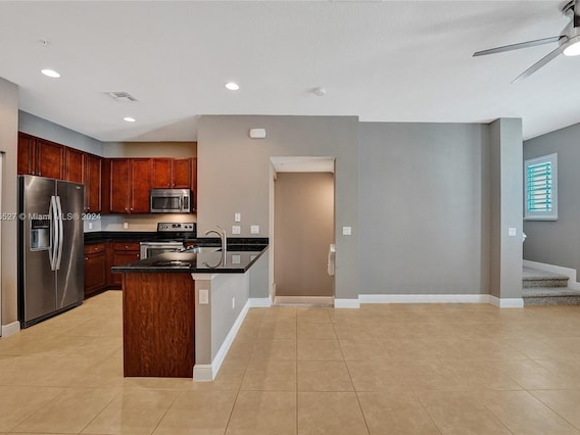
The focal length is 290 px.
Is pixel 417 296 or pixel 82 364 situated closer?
pixel 82 364

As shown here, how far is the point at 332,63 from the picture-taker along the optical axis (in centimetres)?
287

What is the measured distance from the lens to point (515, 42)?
2.48 m

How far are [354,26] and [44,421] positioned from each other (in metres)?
3.54

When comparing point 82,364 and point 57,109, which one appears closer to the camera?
point 82,364

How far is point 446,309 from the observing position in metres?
4.17

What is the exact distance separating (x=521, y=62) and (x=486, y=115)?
1.57m

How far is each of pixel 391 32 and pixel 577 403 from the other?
123 inches

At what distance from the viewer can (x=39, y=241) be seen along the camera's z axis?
12.1 feet

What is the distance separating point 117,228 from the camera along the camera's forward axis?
19.3 feet

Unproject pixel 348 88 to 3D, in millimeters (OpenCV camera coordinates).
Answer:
(684, -1496, 3388)

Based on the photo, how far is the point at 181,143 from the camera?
5.84 meters

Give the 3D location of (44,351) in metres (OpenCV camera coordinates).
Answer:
(-2.39, 1.31, 2.93)

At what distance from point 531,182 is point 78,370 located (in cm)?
725

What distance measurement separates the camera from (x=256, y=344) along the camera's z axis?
3072mm

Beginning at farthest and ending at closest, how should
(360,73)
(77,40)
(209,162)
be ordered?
(209,162)
(360,73)
(77,40)

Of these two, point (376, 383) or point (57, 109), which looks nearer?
point (376, 383)

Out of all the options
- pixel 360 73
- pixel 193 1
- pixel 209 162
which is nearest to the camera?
pixel 193 1

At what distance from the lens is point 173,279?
239 cm

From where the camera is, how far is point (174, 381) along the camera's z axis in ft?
7.81

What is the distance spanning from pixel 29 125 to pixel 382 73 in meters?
4.85

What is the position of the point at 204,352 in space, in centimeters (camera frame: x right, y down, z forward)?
(-69, 109, 240)

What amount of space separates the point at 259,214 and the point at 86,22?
2.77m
